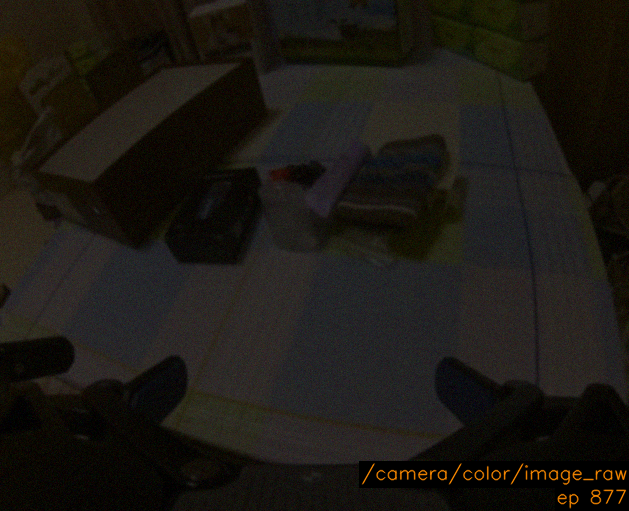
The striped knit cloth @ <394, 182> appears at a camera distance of 38.1 centimetres.
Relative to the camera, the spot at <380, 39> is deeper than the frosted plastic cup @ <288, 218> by 27.1 centimetres.
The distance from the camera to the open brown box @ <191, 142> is 50.8 centimetres.
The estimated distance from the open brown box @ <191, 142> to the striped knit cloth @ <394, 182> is 30.0 centimetres.
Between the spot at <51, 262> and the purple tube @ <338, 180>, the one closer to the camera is the purple tube @ <338, 180>.
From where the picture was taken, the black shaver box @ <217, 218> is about 41.6 centimetres away.
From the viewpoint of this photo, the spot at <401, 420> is 27.4 centimetres away.
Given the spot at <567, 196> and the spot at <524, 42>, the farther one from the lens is the spot at <524, 42>.
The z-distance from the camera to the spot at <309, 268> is 39.5 centimetres.
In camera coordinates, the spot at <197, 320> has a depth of 37.5 centimetres.
